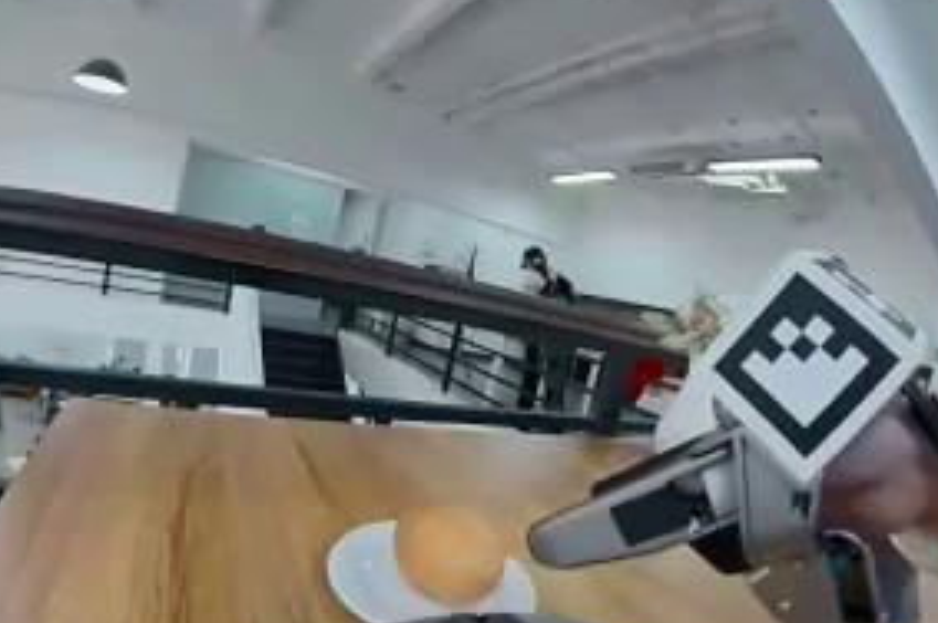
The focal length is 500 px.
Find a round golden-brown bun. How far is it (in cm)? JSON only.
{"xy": [455, 558], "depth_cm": 31.0}
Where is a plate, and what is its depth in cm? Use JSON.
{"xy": [366, 574], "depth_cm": 34.0}
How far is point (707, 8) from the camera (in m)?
3.018
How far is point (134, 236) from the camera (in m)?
0.564
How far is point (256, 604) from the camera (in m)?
0.284
